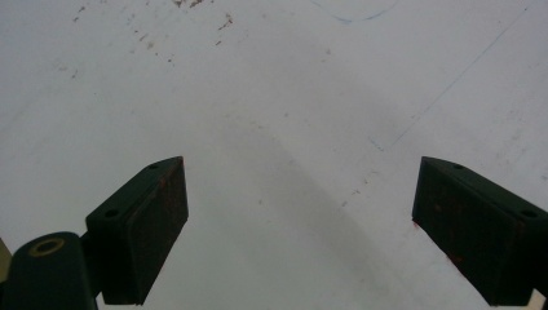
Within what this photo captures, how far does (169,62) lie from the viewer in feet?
0.778

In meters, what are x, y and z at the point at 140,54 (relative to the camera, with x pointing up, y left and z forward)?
(0.087, 0.115, 0.242)

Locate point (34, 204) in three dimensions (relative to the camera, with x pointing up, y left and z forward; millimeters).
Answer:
(-41, 197, 229)

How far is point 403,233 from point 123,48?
272 millimetres

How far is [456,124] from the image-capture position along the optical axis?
20.3 cm

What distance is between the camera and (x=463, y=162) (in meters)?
0.198

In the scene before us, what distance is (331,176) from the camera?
0.677 ft

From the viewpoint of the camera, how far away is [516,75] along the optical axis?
0.204 m

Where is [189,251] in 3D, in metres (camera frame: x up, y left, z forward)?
(-0.072, 0.063, 0.209)

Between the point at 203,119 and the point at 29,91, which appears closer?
the point at 203,119

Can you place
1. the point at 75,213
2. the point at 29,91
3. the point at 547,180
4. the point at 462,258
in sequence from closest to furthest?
the point at 462,258 < the point at 547,180 < the point at 75,213 < the point at 29,91

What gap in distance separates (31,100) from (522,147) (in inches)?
15.50

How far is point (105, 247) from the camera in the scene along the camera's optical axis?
0.215 feet

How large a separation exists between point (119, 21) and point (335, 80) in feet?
0.653

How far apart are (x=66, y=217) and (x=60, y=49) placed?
0.151 metres

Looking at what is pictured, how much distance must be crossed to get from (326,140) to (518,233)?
5.96 inches

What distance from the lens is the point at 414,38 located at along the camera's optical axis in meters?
0.217

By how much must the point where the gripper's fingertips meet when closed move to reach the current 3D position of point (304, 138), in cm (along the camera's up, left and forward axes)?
(1.9, -1.5, 10.1)

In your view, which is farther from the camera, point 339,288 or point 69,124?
point 69,124

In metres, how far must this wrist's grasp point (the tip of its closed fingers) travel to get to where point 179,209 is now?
0.046

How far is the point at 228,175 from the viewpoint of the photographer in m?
0.215

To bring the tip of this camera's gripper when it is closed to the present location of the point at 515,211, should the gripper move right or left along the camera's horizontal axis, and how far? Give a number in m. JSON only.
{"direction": "right", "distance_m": 0.048}

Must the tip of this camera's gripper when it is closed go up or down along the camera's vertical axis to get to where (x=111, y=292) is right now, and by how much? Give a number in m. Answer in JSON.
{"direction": "down", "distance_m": 0.028}

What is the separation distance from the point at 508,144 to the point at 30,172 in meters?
0.373

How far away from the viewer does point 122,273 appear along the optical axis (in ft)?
0.223

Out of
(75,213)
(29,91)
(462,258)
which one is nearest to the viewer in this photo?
(462,258)

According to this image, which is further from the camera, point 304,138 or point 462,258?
point 304,138
